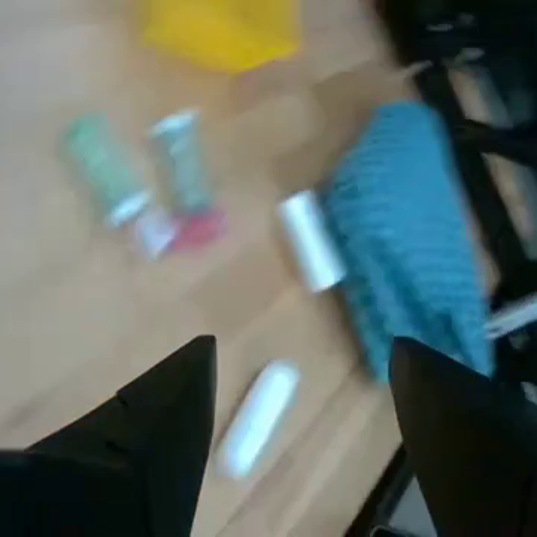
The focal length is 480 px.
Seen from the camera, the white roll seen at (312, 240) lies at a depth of 0.40 metres.
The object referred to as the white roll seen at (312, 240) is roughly 0.08 metres long.
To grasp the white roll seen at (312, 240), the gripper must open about 0.03 metres.
